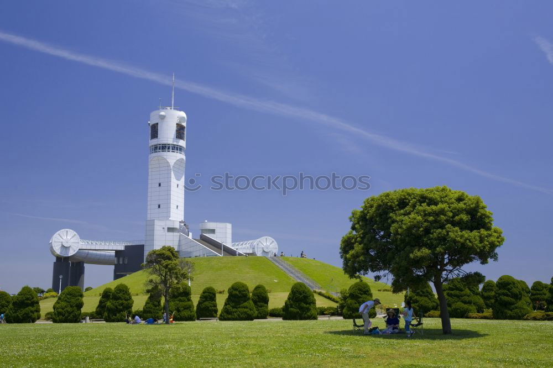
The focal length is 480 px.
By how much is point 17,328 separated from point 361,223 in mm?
25327

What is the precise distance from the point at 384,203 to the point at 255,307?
841 inches

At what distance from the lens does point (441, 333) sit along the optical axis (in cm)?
2581

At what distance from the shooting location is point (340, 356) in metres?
17.2

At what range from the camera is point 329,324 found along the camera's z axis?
32.5 metres

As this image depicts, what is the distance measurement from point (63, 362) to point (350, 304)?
2843 cm

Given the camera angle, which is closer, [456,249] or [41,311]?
[456,249]

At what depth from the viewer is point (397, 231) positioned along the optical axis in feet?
84.6

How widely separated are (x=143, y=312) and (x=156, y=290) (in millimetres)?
5684

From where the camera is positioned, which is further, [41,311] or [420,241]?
[41,311]

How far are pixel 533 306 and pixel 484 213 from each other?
80.7ft

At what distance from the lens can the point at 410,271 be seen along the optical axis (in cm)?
2569

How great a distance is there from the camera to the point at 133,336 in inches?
997

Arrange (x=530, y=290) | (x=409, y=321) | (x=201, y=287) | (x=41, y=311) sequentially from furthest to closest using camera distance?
(x=201, y=287) → (x=41, y=311) → (x=530, y=290) → (x=409, y=321)

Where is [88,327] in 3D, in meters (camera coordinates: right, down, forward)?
(-12.88, 9.85, 32.75)

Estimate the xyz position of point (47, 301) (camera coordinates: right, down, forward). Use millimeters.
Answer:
(-31731, 16383, 66438)

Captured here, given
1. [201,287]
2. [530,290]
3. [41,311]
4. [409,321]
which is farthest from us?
[201,287]

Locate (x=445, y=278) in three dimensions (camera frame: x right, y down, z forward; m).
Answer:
(9.20, 5.17, 26.08)

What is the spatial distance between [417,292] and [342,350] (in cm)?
2856

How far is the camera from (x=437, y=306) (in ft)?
146

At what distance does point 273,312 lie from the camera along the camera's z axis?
1849 inches

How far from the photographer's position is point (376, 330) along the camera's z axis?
2511 centimetres

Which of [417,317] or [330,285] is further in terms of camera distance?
[330,285]
